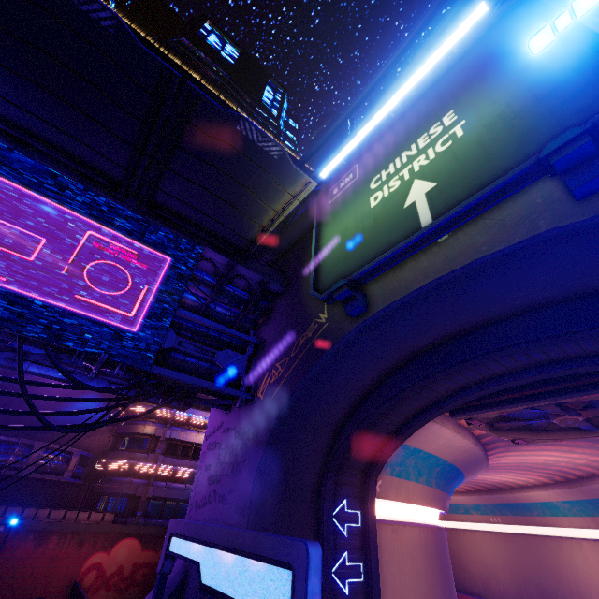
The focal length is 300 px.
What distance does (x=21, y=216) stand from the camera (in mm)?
7785

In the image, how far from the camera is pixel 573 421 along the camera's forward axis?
32.9ft

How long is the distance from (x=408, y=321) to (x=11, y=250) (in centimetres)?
1034

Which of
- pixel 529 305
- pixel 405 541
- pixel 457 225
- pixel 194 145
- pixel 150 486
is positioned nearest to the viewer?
pixel 457 225

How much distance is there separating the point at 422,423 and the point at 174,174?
11.7 m

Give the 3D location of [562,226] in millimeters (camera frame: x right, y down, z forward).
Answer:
(4419, -1232, 5023)

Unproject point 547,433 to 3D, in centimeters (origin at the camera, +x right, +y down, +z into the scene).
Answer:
(1014, 550, 1227)

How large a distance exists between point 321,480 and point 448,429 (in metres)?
5.91

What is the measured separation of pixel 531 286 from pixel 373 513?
9.33m

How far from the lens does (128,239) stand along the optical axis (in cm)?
915

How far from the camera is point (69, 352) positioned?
8703 mm

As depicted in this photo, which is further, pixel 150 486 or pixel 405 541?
pixel 150 486

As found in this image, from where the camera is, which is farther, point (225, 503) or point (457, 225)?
point (225, 503)

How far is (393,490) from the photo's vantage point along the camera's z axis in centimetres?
1254

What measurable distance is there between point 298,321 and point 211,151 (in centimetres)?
595

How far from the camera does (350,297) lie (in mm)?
8023

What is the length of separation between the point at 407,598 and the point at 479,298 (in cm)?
1232

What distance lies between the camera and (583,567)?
86.2ft

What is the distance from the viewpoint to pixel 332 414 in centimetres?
1006

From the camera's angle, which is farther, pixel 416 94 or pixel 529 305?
pixel 416 94

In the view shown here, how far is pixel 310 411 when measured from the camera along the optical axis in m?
9.68

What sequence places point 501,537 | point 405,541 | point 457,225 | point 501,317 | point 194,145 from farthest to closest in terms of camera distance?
point 501,537, point 405,541, point 194,145, point 501,317, point 457,225

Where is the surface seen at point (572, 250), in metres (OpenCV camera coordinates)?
(4.95, -0.89, 5.43)
